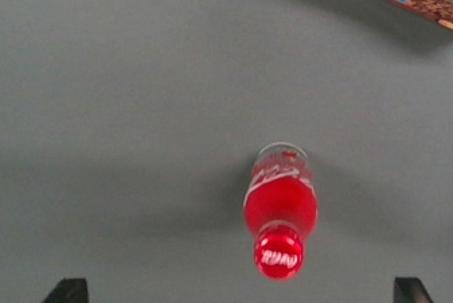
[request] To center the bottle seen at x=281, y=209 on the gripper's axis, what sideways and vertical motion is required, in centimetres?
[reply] Right: 1.7 cm and down: 3.5 cm.
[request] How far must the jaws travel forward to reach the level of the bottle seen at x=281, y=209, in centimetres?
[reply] 18.0 cm.
